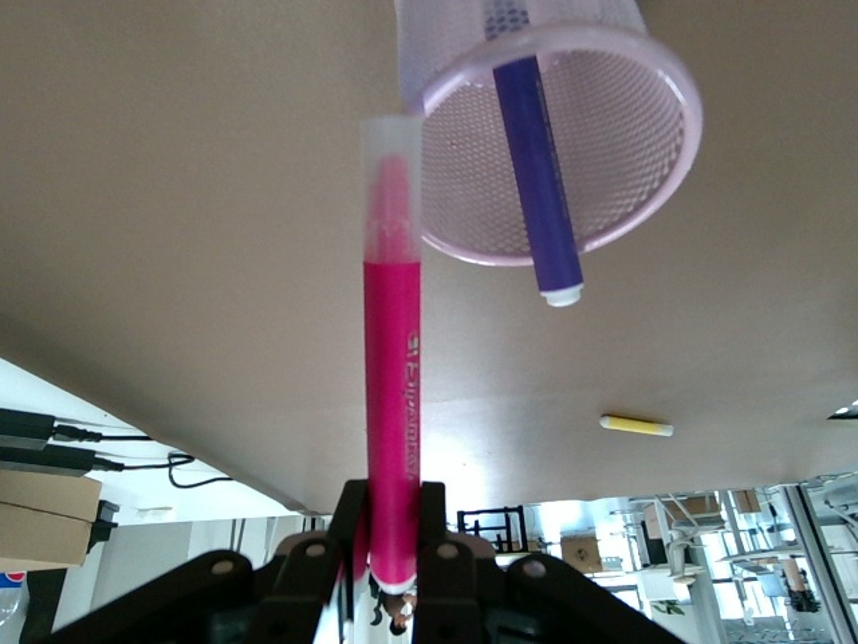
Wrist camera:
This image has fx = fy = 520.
Explaining to a person looking back at the camera: is the magenta pen at 389,362 on their left or right relative to the dark purple pen at 536,168? Format: JSON
=> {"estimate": "right"}
Counting sideways only, which of the dark purple pen at 536,168 or the magenta pen at 389,362 sits farther from the right side of the frame? Format: JSON
=> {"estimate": "the magenta pen"}
